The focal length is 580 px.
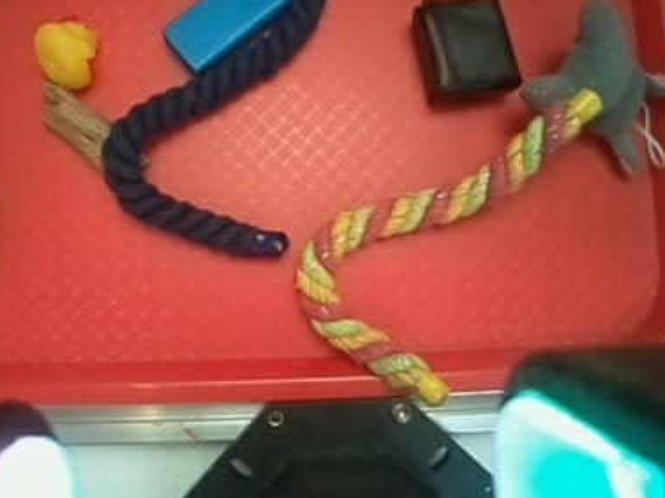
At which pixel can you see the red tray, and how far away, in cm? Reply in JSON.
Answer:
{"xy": [288, 352], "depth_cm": 31.0}

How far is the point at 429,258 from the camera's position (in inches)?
12.54

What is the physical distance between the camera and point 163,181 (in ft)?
1.010

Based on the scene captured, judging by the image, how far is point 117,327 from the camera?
0.990 feet

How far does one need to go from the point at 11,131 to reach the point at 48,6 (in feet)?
0.245

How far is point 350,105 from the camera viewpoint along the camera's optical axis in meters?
0.317

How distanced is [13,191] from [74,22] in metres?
0.098

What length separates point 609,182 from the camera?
33.0cm

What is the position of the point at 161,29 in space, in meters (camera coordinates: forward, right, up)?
(0.312, -0.094, 0.121)

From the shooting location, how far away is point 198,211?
30.2cm

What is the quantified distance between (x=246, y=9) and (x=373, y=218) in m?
0.131

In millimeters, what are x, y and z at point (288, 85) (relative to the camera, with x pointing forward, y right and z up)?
(315, -24, 89)

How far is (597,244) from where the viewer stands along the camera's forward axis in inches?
12.89

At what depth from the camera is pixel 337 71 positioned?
0.317 m

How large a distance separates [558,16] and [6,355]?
358 millimetres
